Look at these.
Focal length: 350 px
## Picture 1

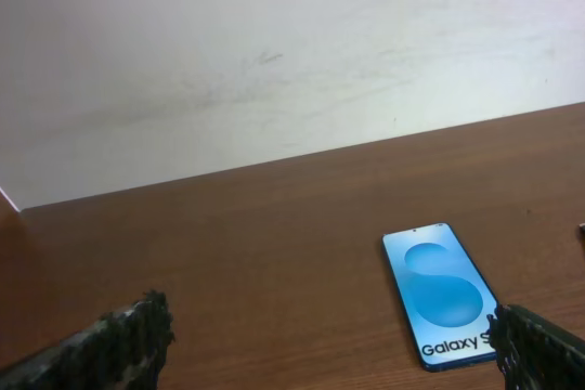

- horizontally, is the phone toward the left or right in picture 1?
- right
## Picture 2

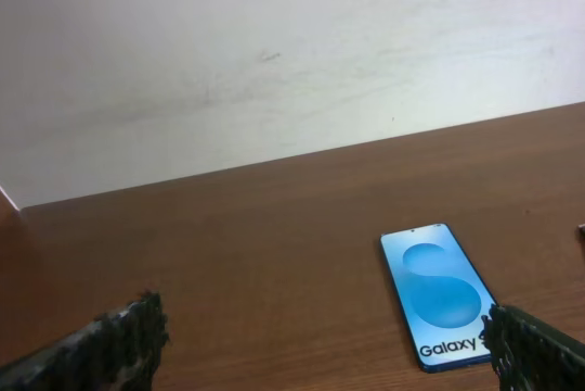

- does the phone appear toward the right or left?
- right
